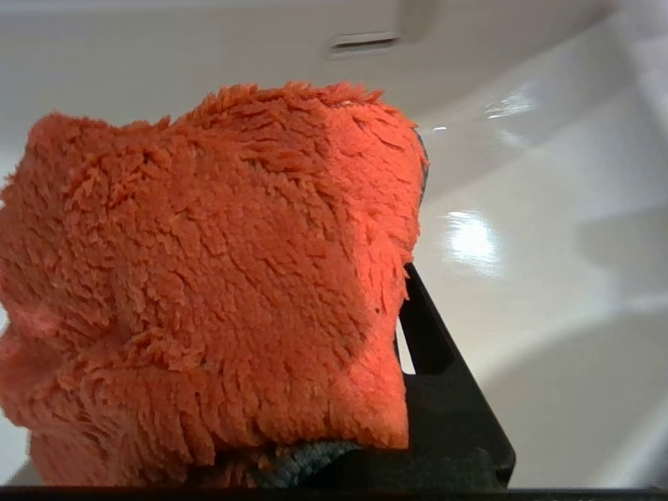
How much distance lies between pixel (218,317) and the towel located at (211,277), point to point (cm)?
The distance is about 0.7 cm.

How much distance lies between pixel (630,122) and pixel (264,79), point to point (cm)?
The distance is about 35.9 cm.

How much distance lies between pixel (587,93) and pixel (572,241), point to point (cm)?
The distance is about 14.7 cm.

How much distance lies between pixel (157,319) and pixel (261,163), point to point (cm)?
The distance is about 3.2 cm.

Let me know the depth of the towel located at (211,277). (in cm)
7.2 cm from the camera.

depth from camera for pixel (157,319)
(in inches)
The camera is 2.8 in from pixel (157,319).

